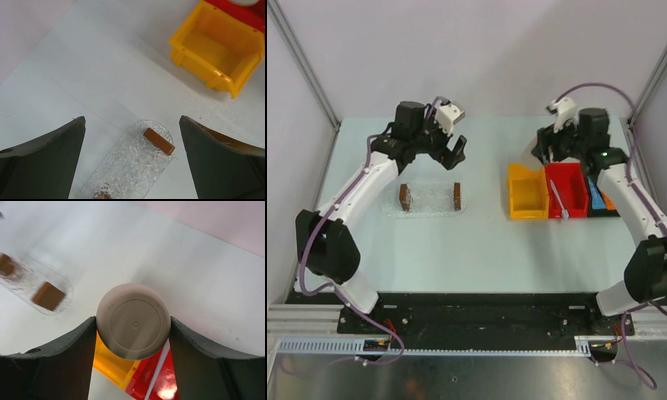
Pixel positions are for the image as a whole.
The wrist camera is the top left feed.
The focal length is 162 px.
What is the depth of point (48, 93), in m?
0.41
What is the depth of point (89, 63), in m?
0.41
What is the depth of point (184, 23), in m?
0.33
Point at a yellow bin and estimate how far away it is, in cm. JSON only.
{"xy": [219, 50], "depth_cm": 38.9}
